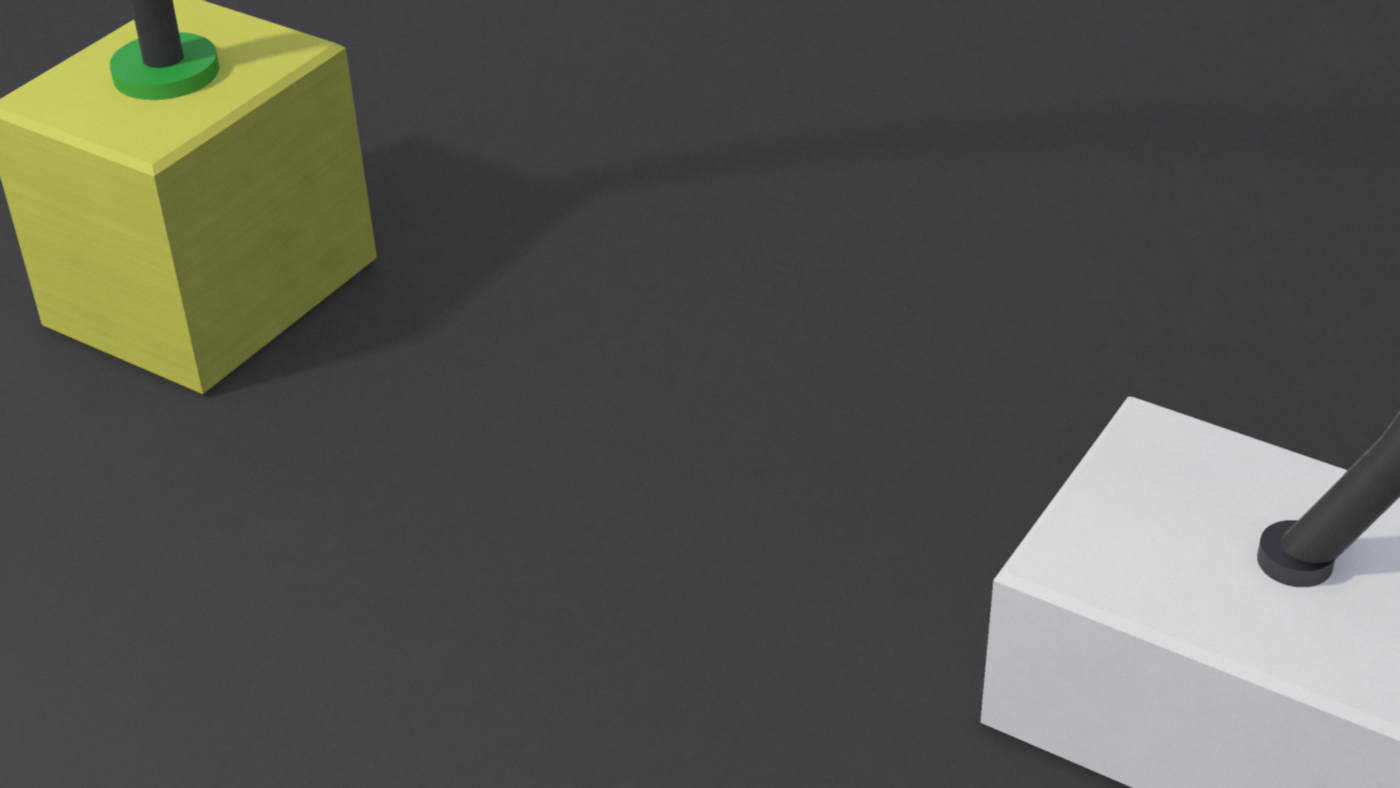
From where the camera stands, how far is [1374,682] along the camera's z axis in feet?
1.412

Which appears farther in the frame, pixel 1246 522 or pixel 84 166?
pixel 84 166

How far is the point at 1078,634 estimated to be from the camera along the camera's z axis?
17.89 inches

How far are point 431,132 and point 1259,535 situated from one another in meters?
0.346

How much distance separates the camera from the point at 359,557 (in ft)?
1.776

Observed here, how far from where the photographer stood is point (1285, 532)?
1.507ft

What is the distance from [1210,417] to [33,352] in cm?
34.4

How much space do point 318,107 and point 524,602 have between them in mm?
166

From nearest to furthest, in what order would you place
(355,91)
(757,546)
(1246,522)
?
(1246,522) < (757,546) < (355,91)

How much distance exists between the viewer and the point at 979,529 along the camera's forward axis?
54.4 cm

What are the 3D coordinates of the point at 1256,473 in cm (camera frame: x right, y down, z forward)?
(13.0, 1.9, 48.2)

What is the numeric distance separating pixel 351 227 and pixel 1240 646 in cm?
30.9

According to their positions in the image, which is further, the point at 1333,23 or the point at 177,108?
the point at 1333,23

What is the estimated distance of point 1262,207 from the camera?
0.658m

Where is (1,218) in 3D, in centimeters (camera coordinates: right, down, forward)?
(-22.7, -5.7, 67.0)

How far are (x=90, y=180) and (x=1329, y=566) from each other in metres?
0.339

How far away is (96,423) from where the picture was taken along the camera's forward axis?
58.7 centimetres

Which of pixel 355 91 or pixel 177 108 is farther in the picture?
pixel 355 91

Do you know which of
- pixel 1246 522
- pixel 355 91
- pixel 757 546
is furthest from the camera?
pixel 355 91

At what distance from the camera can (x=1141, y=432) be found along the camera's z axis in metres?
0.495

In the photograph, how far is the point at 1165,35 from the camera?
0.745 m

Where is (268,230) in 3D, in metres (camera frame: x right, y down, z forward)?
(-0.125, -0.047, 0.595)

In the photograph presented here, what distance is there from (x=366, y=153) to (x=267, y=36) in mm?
99
